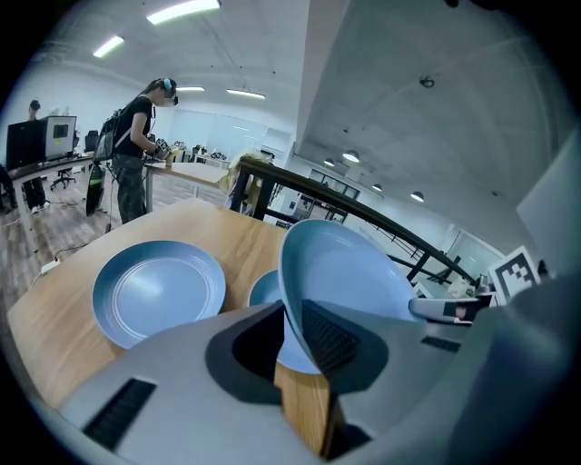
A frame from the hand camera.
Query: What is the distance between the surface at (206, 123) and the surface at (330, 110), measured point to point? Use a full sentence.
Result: Taking depth into account, the surface at (206, 123) and the surface at (330, 110) are 4.09m apart.
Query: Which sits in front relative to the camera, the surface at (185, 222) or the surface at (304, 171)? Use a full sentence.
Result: Of the surface at (185, 222) and the surface at (304, 171), the shallower in depth is the surface at (185, 222).
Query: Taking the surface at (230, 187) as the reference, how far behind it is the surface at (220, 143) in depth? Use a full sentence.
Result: The camera's distance to the surface at (220, 143) is greater than its distance to the surface at (230, 187) by 3.18m.
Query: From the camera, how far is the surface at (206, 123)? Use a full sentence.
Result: The camera is separated from the surface at (206, 123) by 3.51m.
